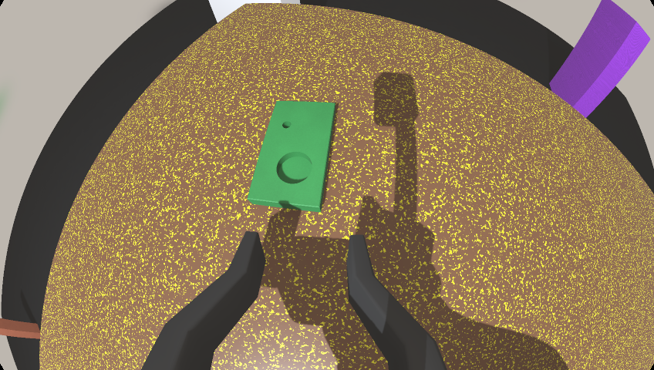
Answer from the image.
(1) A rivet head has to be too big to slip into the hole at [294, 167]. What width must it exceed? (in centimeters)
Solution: 2
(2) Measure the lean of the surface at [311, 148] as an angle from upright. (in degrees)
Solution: 90
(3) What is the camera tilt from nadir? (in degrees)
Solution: 24
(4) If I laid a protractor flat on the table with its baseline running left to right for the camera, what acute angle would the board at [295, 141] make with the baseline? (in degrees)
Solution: 83
